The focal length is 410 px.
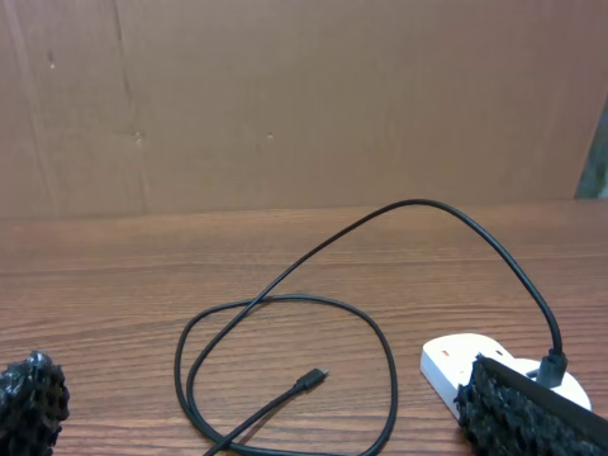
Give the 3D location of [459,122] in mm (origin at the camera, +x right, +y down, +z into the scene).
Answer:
(220, -151, 603)

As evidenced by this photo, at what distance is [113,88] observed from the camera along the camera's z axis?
0.54m

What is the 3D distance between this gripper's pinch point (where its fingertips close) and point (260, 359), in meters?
0.27

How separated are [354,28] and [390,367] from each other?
1.387 feet

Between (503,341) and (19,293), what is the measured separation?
1.621 ft

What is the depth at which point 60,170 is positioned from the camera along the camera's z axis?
1.908 feet

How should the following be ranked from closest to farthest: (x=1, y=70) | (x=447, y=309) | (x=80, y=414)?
(x=80, y=414) < (x=447, y=309) < (x=1, y=70)

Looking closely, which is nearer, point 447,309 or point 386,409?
point 386,409

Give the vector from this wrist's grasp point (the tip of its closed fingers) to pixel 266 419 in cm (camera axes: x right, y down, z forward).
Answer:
(-1.9, 10.5, 20.2)

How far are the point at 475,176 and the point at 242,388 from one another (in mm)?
486

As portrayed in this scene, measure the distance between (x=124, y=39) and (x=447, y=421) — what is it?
1.828 ft

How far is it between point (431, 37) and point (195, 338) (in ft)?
1.57

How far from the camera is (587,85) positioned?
23.50 inches

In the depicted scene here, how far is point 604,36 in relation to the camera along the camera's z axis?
0.57 meters

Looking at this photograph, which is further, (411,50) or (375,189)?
(375,189)

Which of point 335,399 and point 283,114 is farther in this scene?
point 283,114

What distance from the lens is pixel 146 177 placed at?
597 millimetres

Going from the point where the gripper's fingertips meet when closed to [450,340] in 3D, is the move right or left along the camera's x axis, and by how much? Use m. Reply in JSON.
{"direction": "right", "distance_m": 0.124}

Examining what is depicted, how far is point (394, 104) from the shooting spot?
23.01 inches

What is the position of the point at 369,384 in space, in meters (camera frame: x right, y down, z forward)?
(0.051, 0.123, 0.329)

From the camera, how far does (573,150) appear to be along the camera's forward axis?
0.64 meters

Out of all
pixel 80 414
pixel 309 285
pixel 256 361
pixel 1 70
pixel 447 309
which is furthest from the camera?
pixel 1 70

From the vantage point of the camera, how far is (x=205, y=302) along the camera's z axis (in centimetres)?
42.0

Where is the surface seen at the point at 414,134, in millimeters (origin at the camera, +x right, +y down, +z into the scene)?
(158, -134, 605)

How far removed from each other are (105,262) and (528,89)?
61.2cm

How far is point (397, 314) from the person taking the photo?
40.7 centimetres

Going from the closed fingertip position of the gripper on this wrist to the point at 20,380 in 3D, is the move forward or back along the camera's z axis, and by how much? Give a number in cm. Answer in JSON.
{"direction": "back", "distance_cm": 2.0}
